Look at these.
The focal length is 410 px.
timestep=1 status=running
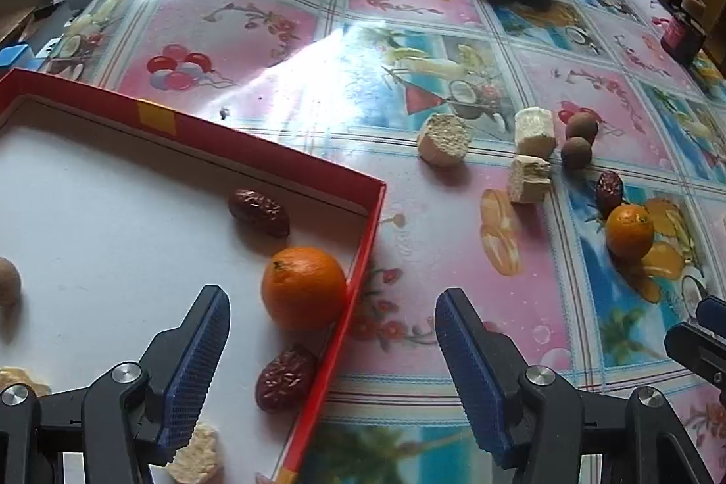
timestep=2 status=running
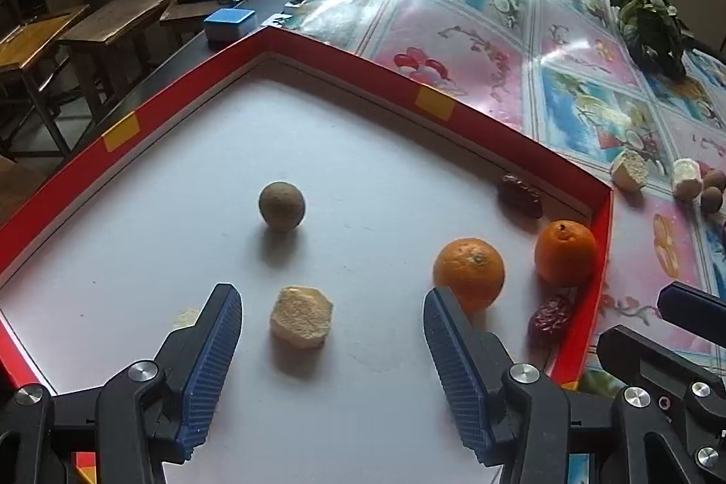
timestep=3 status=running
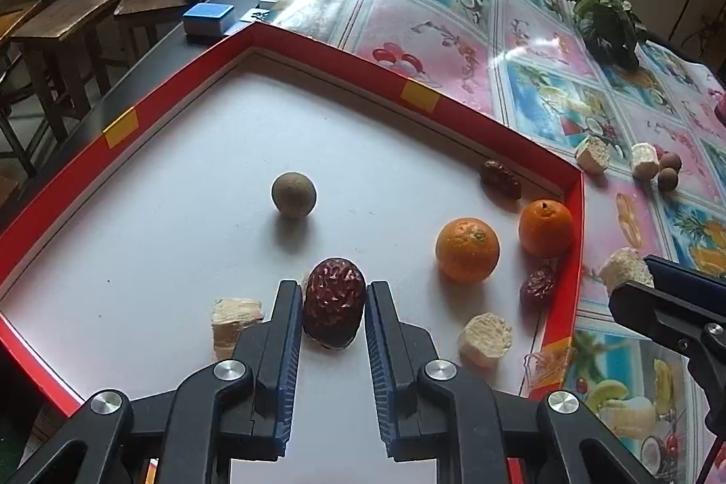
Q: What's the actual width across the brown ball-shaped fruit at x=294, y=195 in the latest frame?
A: 0.8 inches
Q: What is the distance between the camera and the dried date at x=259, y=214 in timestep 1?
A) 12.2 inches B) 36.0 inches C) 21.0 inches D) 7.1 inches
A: D)
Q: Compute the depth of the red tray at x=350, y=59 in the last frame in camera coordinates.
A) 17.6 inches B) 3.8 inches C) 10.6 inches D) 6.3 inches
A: C)
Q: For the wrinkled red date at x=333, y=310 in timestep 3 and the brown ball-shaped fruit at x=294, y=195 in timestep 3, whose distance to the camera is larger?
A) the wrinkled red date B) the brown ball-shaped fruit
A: B)
